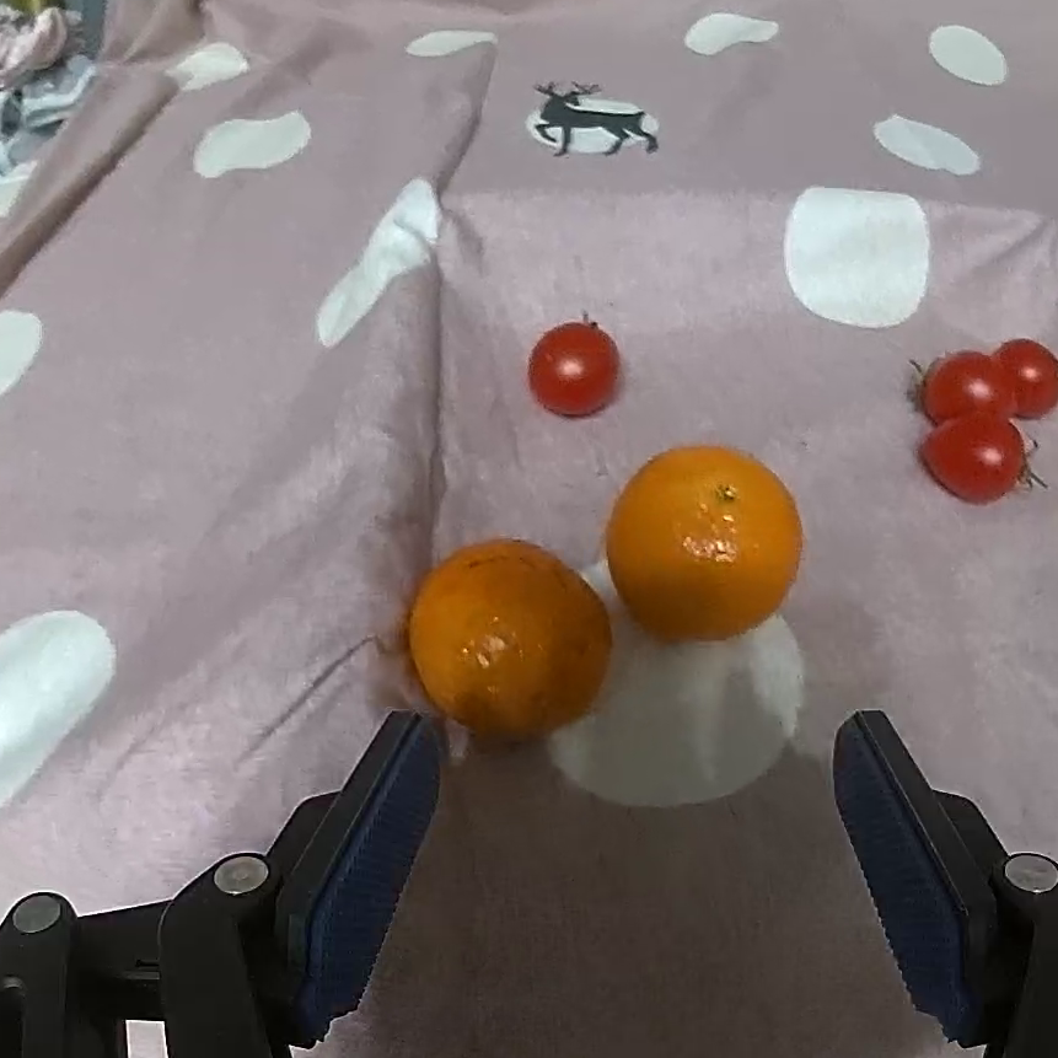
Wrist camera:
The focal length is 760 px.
the tomato @ (x=575, y=360) aperture needed = 1.1 inches.
the orange @ (x=705, y=537) width estimate = 1.7 inches.
depth of the tomato @ (x=575, y=360) = 8.6 inches.
